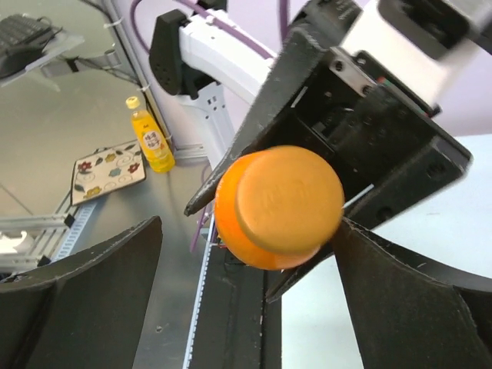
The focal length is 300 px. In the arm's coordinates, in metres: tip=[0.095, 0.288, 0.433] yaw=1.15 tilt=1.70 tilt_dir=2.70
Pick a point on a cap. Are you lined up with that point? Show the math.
Cap: at (288, 201)
Spot straight below the gripper: (247, 220)
Gap right in the image ≈ 0.021 m
Gap up in the image ≈ -0.020 m, ignoring height (the point only appears above the landing spot because of the viewpoint)
Image right, in the arm's axes = (cos(yaw), sin(yaw)) = (cos(1.15), sin(1.15)) = (0.408, 0.913)
Image up, in the arm's axes = (-sin(yaw), cos(yaw)) = (-0.913, 0.408)
Move = gap right × image right + gap up × image up = 0.021 × (0.408, 0.913) + (-0.020) × (-0.913, 0.408) = (0.027, 0.011) m
Goal = tip + move = (0.095, 0.288) + (0.027, 0.011) = (0.122, 0.299) m
Length of the move = √(0.027² + 0.011²) = 0.029 m
Lined up (within 0.02 m)? 0.029 ≥ 0.02, so no
